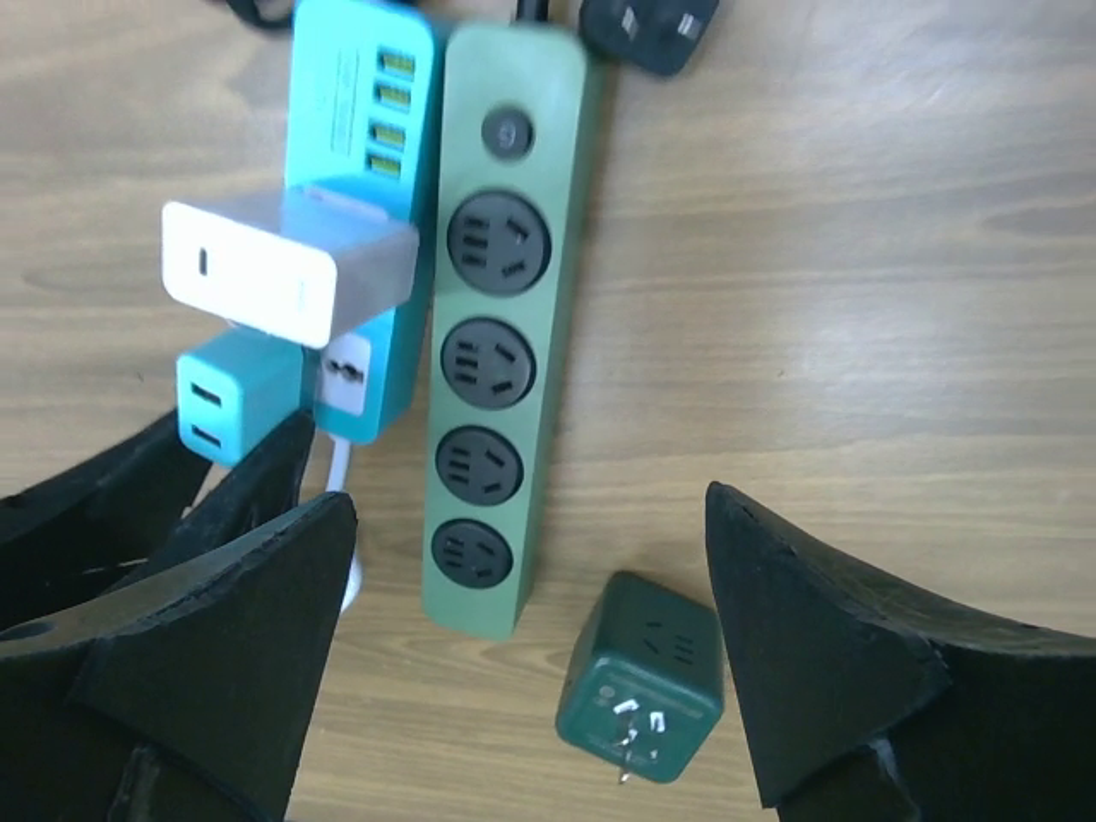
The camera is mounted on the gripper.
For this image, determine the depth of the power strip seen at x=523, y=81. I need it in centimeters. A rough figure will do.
The depth is 21 centimeters.
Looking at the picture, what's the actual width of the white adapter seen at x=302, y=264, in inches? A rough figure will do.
Roughly 3 inches.
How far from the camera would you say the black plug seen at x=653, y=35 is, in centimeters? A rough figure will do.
It's 19 centimeters away.
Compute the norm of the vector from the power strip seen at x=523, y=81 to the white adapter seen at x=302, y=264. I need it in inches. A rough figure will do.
Somewhere around 3 inches.
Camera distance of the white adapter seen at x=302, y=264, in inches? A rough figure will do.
7 inches from the camera.
